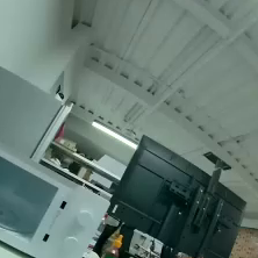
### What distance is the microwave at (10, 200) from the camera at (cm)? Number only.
52.9

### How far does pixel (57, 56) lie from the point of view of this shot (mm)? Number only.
1942

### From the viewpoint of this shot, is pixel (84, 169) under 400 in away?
Yep

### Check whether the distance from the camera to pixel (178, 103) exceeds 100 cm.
Yep

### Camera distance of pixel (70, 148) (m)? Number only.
3.892

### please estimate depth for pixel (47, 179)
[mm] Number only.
414

